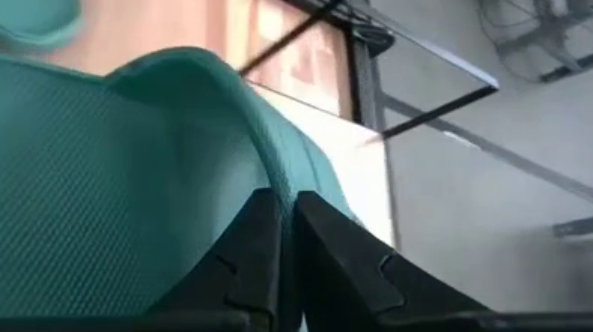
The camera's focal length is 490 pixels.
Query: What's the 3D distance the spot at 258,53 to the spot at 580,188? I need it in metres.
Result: 3.336
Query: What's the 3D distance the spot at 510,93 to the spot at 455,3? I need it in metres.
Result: 0.652
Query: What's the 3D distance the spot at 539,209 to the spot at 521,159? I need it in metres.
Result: 0.285
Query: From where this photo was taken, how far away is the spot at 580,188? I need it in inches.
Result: 129.8
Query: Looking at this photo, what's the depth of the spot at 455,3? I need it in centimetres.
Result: 302.3
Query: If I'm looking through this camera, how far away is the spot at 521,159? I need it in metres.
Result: 2.886
